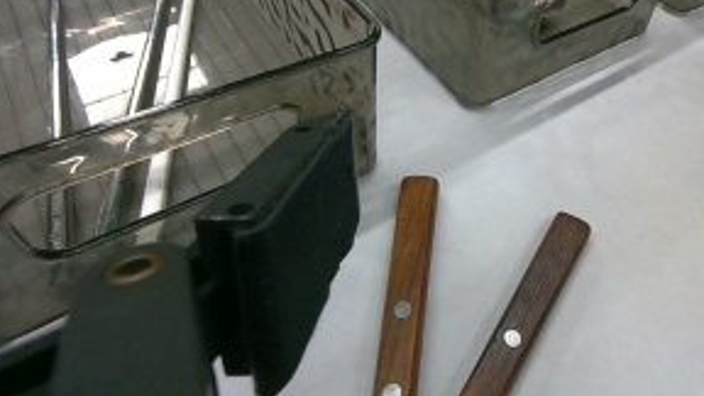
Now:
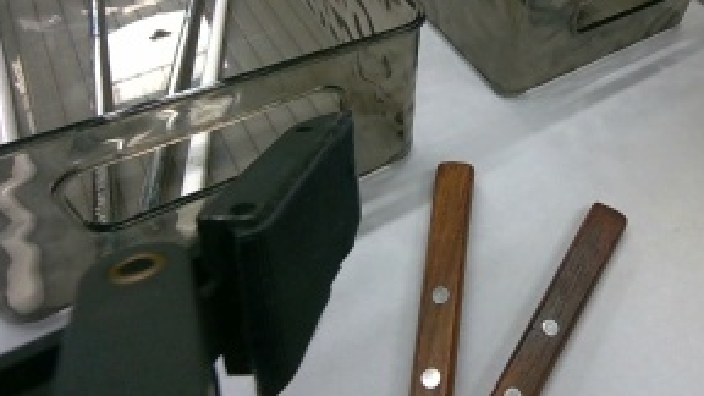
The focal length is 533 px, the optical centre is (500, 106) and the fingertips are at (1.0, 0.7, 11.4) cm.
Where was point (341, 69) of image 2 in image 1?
[299, 86]
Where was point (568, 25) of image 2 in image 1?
[530, 37]
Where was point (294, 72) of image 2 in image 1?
[255, 89]
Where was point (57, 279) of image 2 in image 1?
[9, 308]
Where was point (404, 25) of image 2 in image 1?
[360, 42]
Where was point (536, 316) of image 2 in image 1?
[498, 328]
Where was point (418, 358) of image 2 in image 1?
[380, 374]
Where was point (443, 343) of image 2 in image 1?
[405, 358]
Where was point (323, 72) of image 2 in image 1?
[283, 89]
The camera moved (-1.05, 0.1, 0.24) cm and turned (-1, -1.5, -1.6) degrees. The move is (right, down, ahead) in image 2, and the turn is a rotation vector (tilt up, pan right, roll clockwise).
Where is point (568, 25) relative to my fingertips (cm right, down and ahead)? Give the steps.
Same point in image 1: (530, 37)
Lens distortion: small
With the camera's turn undone = (530, 37) rotated by (1, 1.5, 1.6) degrees = (546, 28)
Parallax in x = 546 - 568 = -22 px
Pixels from centre = 546 - 500 = 46 px
Depth = (focal length × move right - pixels from centre × move ahead) / parallax = (533 × (-1.05) - 46 × 0.24) / (-22) = (-559.65 - 11.04) / (-22) = -570.69 / (-22) = 25.9 cm
Right of the camera = (x - centre x) × depth / focal length = (568 - 500) × 25.9 / 533 = 3.3 cm
Down from the camera = (y - centre y) × depth / focal length = (25 - 106) × 25.9 / 533 = -3.9 cm
From the fingertips = (right, down, depth) - fingertips = (3.3, -3.9, 25.9) - (1.0, 0.7, 11.4) = (2.3, -4.6, 14.5) cm
Between the fingers? no
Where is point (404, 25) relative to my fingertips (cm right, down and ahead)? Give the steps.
Same point in image 1: (360, 42)
Lens distortion: small
With the camera's turn undone = (360, 42) rotated by (1, 1.5, 1.6) degrees = (376, 29)
Parallax in x = 376 - 404 = -28 px
Pixels from centre = 376 - 500 = -124 px
Depth = (focal length × move right - pixels from centre × move ahead) / parallax = (533 × (-1.05) - (-124) × 0.24) / (-28) = (-559.65 - (-29.76)) / (-28) = -529.89 / (-28) = 18.9 cm
Right of the camera = (x - centre x) × depth / focal length = (404 - 500) × 18.9 / 533 = -3.4 cm
Down from the camera = (y - centre y) × depth / focal length = (25 - 106) × 18.9 / 533 = -2.9 cm
From the fingertips = (right, down, depth) - fingertips = (-3.4, -2.9, 18.9) - (1.0, 0.7, 11.4) = (-4.4, -3.6, 7.5) cm
Between the fingers? no
